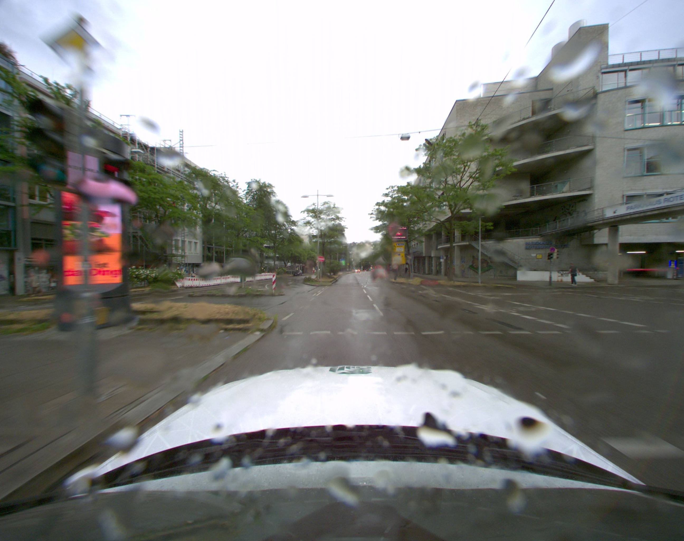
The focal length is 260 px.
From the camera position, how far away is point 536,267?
26170mm

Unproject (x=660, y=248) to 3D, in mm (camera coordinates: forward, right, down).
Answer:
(31869, 39039, -2546)

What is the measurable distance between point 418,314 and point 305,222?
33.2m

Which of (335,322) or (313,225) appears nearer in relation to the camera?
(335,322)

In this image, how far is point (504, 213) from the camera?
33.6m

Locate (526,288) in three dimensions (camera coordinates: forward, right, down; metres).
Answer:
(19.61, 13.79, 1.43)

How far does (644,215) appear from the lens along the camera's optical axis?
58.4 feet

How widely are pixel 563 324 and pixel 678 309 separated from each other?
606 centimetres

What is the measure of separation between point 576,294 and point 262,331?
664 inches

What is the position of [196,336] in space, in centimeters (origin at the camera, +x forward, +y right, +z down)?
(610, -357, 158)

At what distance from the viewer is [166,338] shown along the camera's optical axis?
5.85m

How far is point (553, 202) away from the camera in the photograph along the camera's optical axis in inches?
1139

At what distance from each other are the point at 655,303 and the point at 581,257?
1905 centimetres

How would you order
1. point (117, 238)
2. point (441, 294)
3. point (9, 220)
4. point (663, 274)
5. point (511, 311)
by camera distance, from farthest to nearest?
point (663, 274)
point (9, 220)
point (441, 294)
point (511, 311)
point (117, 238)

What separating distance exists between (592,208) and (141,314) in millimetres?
35042

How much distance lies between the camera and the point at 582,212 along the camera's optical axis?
2233 cm

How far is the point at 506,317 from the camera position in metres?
8.05

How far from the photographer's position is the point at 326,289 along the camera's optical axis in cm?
2197

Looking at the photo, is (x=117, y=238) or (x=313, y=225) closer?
(x=117, y=238)

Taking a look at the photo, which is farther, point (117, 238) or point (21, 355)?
point (117, 238)

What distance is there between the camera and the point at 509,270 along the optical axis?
3021 centimetres

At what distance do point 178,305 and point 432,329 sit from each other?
27.8 feet

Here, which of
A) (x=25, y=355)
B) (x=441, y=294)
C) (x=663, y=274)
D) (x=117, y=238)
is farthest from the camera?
(x=663, y=274)
